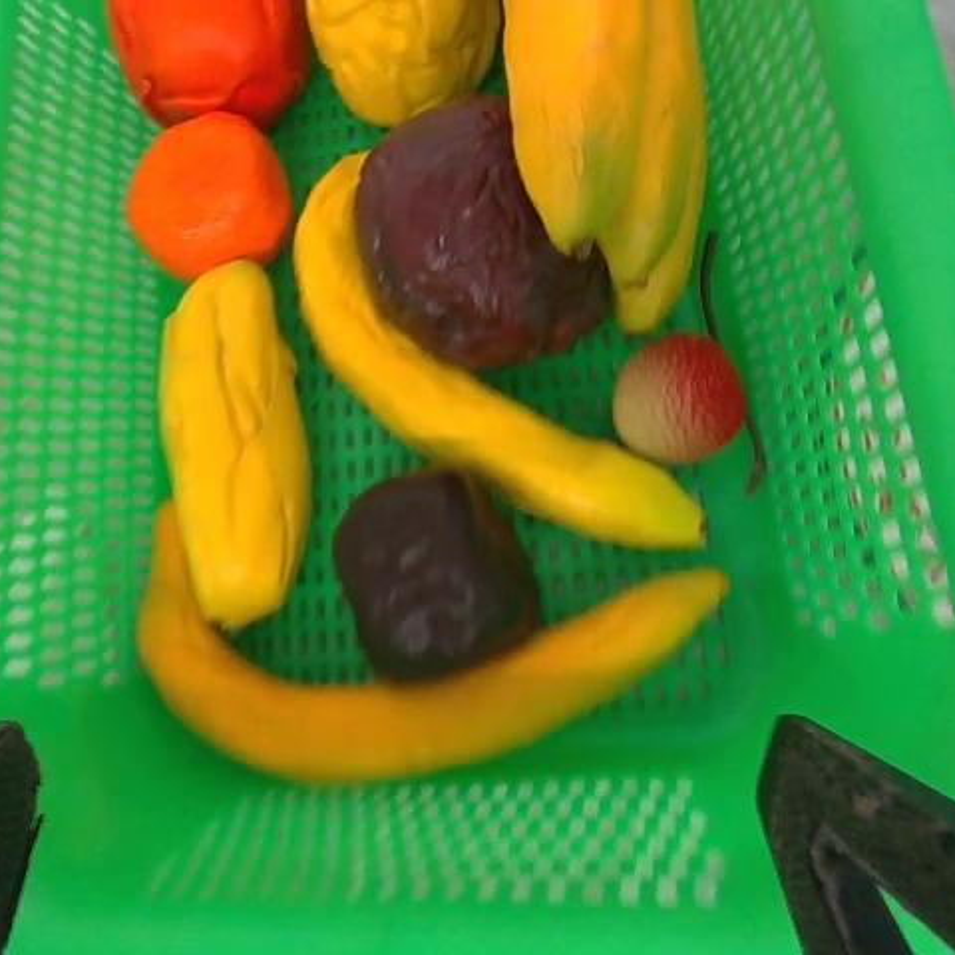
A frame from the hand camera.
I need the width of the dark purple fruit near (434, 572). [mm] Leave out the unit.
52

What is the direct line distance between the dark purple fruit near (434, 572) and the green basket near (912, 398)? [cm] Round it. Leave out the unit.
11

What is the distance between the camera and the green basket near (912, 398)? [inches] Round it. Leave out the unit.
6

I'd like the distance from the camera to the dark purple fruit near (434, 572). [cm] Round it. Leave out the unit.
21

